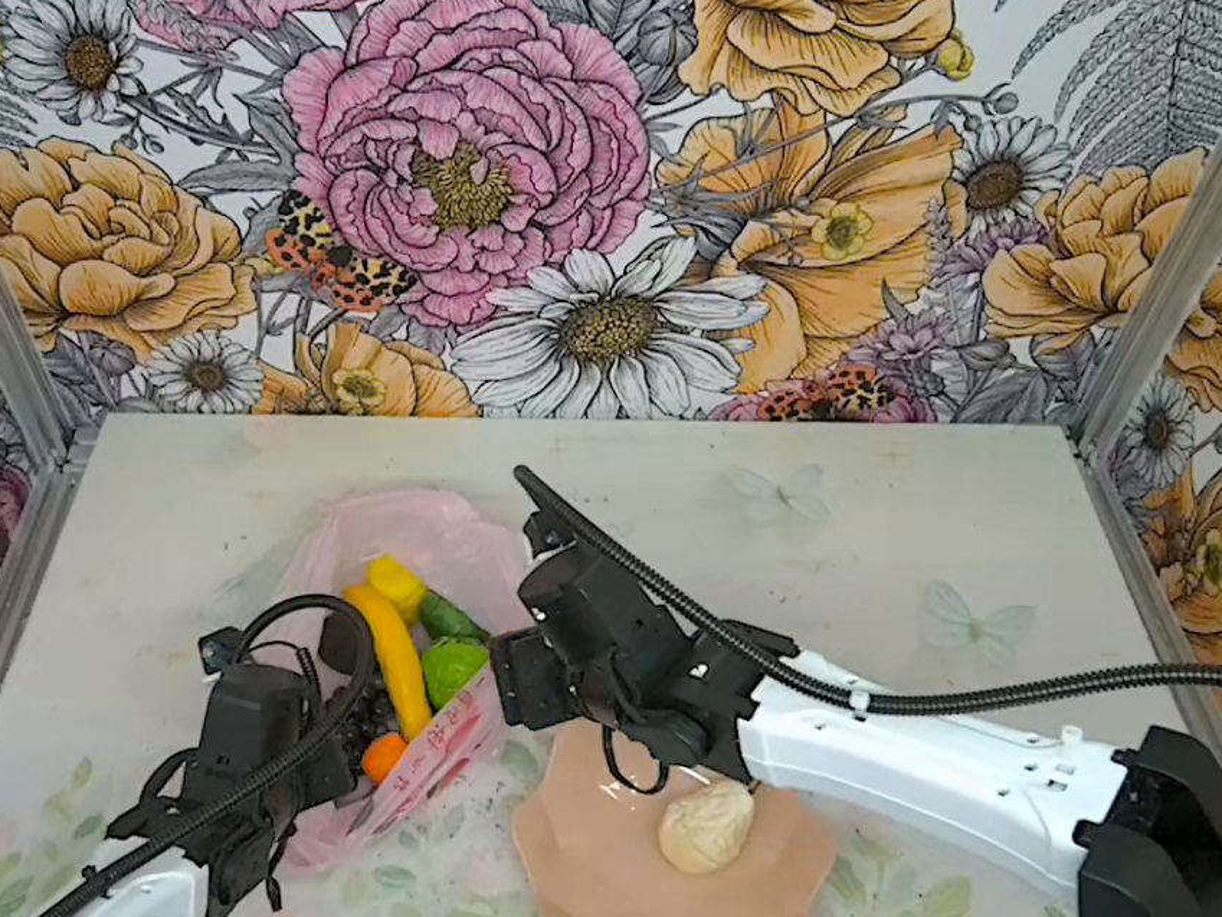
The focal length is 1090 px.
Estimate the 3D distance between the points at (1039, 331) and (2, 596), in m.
1.149
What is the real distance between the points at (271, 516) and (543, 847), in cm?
48.3
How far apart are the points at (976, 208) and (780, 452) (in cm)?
33.2
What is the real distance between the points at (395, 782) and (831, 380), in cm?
68.1
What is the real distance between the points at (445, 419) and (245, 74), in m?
0.437
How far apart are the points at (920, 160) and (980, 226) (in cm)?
10.8
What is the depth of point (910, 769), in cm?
52.8
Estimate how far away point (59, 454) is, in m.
1.259
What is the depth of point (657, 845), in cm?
89.7
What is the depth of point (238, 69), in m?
0.952
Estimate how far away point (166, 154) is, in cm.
101.5
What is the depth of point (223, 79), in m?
0.962
